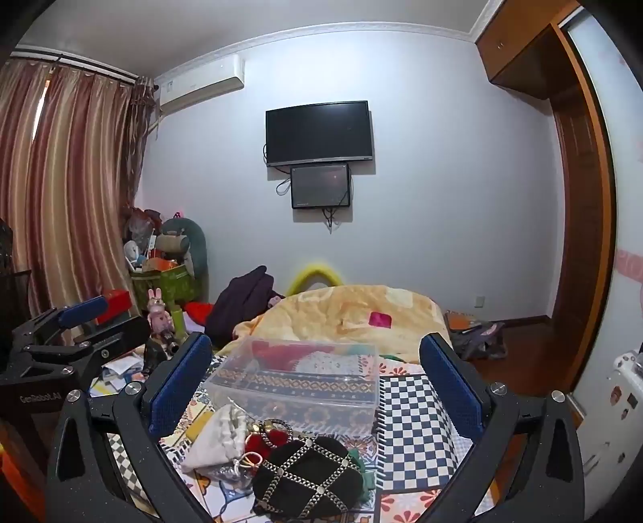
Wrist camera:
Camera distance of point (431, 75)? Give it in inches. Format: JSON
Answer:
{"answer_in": 51.4}
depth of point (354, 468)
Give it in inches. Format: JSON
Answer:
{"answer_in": 8.0}
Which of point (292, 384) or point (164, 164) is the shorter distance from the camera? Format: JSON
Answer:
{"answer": "point (292, 384)"}
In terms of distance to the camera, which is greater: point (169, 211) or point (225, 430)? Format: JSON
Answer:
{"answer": "point (169, 211)"}
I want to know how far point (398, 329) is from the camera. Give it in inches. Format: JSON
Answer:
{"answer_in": 32.6}
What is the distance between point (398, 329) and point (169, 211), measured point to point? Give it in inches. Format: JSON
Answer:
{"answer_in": 80.5}
